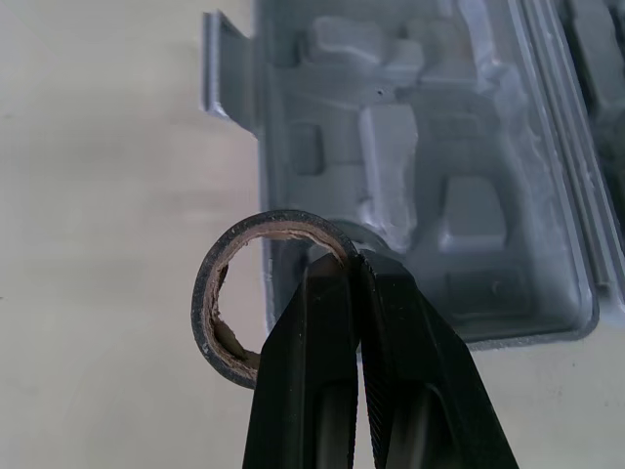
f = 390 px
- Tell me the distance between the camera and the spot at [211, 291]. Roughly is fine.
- Roughly 0.08 metres.
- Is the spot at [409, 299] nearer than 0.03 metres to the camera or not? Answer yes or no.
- No.
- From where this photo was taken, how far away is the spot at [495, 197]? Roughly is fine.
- About 0.16 metres from the camera.
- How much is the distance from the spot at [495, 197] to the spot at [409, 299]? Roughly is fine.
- Roughly 0.10 metres in a straight line.
